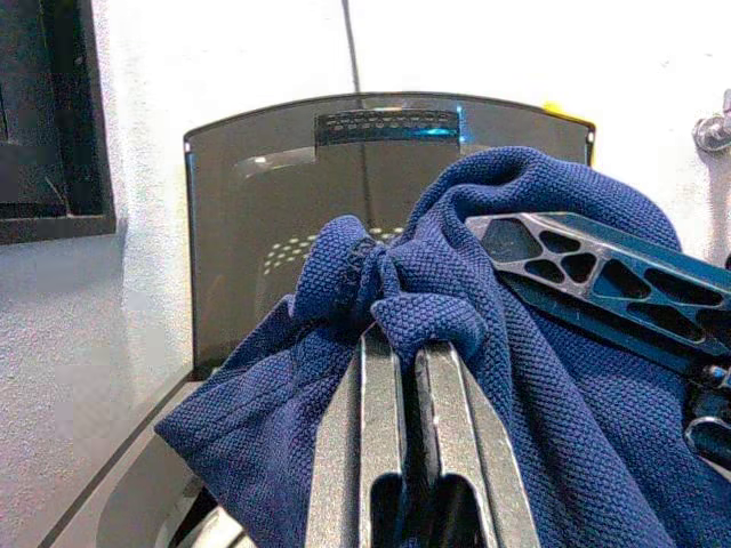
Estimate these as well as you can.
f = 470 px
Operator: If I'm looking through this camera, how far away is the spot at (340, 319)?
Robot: 10.9 cm
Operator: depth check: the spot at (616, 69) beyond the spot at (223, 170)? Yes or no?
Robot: yes
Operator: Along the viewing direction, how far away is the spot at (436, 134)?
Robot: 48.7 cm
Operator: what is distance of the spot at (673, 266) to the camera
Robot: 10.2 cm
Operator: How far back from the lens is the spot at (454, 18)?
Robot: 62.2 cm
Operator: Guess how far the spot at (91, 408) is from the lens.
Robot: 54.3 cm
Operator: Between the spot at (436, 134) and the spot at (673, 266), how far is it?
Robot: 41.1 cm
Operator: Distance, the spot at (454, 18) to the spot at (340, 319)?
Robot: 63.4 cm
